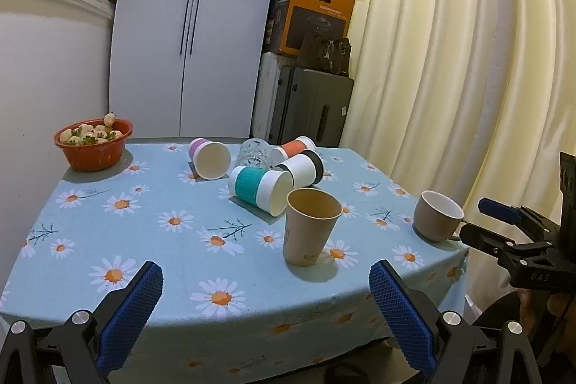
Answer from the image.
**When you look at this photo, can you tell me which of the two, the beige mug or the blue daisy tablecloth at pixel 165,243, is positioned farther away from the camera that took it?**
The beige mug.

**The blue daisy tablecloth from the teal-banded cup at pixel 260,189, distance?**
6.4 inches.

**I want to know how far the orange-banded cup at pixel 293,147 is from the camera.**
22.4 inches.

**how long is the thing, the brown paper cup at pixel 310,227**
4.1 inches.

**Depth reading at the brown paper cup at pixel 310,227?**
11.6 inches.

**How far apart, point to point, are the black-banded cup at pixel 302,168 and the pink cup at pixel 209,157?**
6.9 inches.

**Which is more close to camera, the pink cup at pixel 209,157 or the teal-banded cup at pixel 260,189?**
The teal-banded cup.

